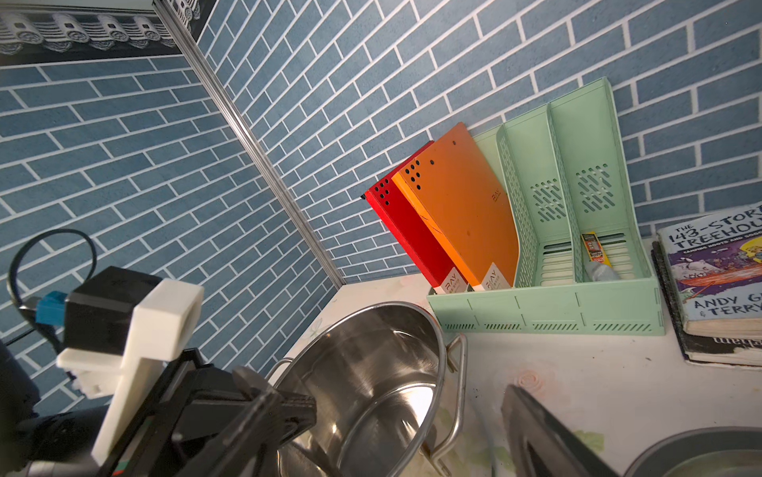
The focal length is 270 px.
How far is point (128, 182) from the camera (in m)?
0.655
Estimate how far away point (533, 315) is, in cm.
43.7
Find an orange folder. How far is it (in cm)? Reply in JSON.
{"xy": [448, 183], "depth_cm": 44.8}
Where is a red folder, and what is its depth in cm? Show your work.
Pixel: (390, 204)
Endpoints: (386, 175), (441, 293)
Size in the image = √((441 − 386)² + (293 − 175)²) = 130 px
Real size ≈ 22.7 cm
Depth = focal length × real size / size in the image = 270 × 22.7 / 130 = 47.1 cm
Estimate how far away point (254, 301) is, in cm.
82.9
